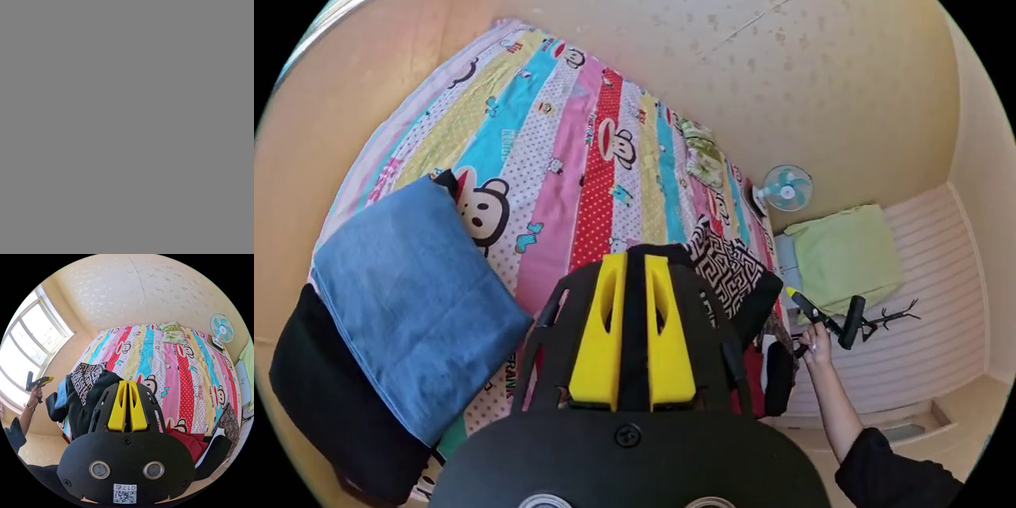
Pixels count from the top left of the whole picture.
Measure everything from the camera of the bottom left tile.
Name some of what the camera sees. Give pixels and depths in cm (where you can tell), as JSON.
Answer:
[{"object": "bed", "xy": [185, 365], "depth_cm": 49.9}, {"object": "black-and-white patterned garment", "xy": [85, 373]}, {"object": "black long sleeve", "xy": [87, 407]}]

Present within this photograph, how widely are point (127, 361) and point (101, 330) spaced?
1.147m

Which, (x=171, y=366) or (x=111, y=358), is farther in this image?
(x=111, y=358)

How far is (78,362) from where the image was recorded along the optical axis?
0.907 metres

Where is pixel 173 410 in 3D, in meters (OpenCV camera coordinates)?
(0.287, 0.162, 0.397)

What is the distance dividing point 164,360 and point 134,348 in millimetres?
327

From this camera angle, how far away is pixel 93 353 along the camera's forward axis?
90.0 centimetres

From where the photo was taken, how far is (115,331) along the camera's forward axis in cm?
104.1

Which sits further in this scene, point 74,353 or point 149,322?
point 74,353

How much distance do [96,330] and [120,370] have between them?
4.214ft

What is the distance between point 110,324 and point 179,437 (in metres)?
1.664

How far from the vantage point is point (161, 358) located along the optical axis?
1.902 ft

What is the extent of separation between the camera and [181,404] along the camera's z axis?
1.297 ft

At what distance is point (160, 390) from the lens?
473 millimetres

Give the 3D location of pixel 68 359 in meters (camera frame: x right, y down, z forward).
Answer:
(-1.133, -0.469, 1.136)

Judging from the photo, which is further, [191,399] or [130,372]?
[130,372]

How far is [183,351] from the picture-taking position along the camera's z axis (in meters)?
0.555

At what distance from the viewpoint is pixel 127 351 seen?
0.728 metres
